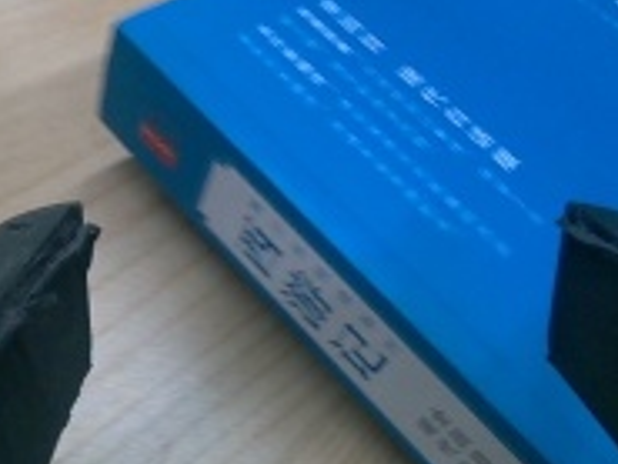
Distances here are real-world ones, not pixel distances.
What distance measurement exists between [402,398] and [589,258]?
0.051 meters

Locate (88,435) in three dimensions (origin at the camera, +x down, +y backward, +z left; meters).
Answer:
(0.039, -0.138, 0.043)

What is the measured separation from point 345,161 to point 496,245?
31 mm

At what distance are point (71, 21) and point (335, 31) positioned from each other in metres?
0.083

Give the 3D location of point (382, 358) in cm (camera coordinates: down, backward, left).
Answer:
(2.2, -13.0, -1.3)

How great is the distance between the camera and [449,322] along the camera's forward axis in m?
0.124

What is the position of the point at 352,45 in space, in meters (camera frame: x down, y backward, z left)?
(-0.040, -0.157, -0.009)

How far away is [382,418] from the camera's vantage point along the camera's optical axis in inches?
5.44

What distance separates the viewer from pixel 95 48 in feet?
0.633

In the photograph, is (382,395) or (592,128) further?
(592,128)

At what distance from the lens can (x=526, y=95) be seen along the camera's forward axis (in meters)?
0.164

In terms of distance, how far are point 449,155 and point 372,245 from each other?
30mm

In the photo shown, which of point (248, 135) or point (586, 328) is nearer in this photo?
point (586, 328)

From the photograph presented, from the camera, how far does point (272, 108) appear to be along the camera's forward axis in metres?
0.139

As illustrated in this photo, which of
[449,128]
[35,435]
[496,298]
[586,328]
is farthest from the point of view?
[449,128]

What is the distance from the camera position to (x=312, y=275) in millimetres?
133

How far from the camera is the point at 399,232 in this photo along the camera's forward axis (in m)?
0.131

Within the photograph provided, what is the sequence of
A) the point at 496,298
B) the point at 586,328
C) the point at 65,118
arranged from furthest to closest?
the point at 65,118, the point at 496,298, the point at 586,328

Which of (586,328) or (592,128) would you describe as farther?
(592,128)

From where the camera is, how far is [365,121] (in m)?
0.144

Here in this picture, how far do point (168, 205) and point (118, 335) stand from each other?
0.119 ft

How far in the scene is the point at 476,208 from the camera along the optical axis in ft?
0.458
